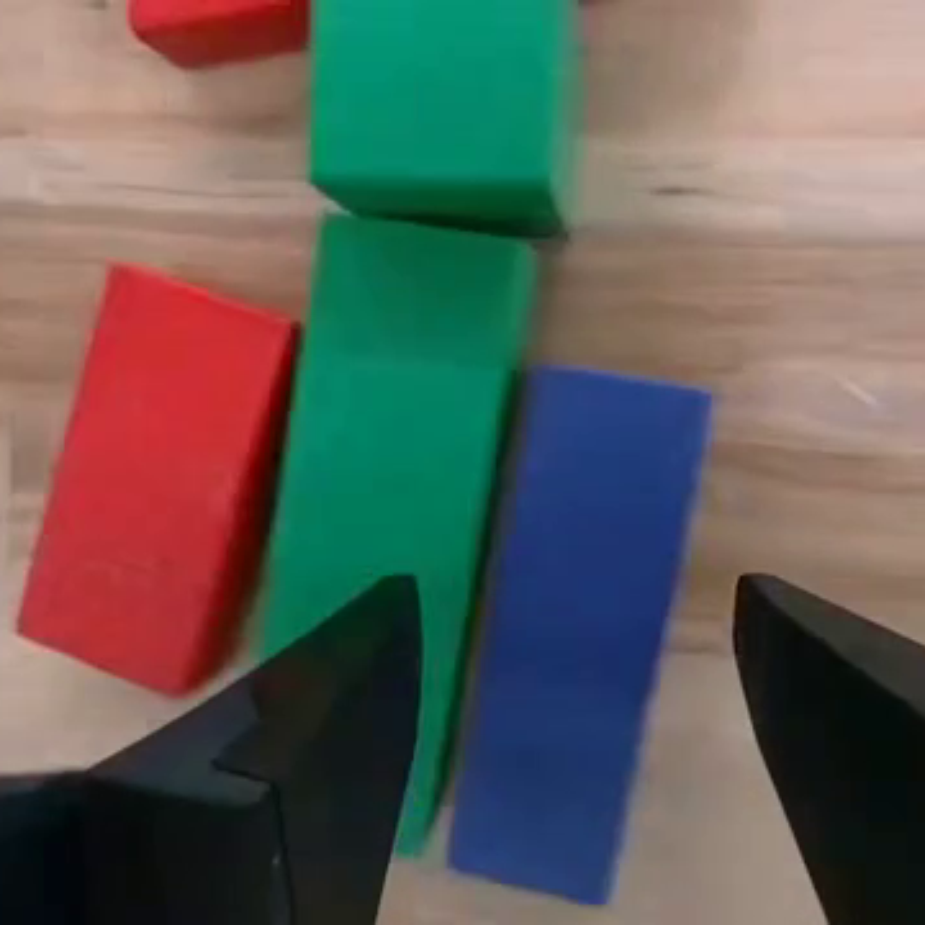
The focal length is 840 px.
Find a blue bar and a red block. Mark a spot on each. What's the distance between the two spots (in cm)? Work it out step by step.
Blue bar: at (579, 630), depth ≈ 11.8 cm
Red block: at (163, 476), depth ≈ 12.7 cm
Difference in the image plane ≈ 6.6 cm
Depth difference = 12.7 - 11.8 = 0.9 cm
Distance = √(difference in the image plane² + depth difference²) = √(6.6² + 0.9²) = 6.7 cm
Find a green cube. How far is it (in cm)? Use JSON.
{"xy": [443, 104], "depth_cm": 10.2}
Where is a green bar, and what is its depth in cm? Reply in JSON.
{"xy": [381, 515], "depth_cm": 12.1}
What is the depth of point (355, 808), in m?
0.076
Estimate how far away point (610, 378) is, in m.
0.115
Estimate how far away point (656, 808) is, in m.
0.133
